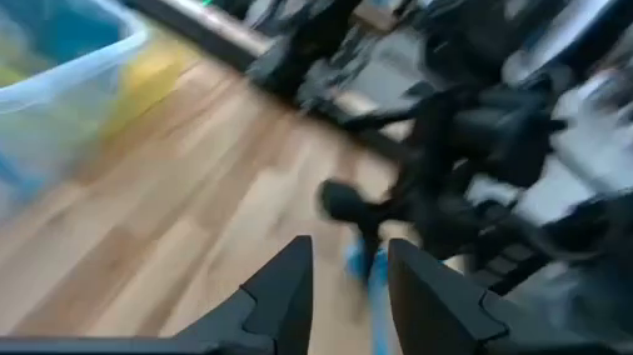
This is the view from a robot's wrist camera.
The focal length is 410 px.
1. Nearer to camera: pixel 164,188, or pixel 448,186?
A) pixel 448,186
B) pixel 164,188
A) pixel 448,186
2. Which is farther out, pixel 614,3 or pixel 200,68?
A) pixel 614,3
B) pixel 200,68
B) pixel 200,68
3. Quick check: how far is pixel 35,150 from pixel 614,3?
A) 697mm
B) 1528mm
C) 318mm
A) 697mm
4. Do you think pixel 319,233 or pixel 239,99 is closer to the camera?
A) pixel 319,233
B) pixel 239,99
A) pixel 319,233
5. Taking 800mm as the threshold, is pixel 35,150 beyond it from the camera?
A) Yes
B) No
B) No
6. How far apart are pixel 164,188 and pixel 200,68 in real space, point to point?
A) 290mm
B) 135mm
A) 290mm
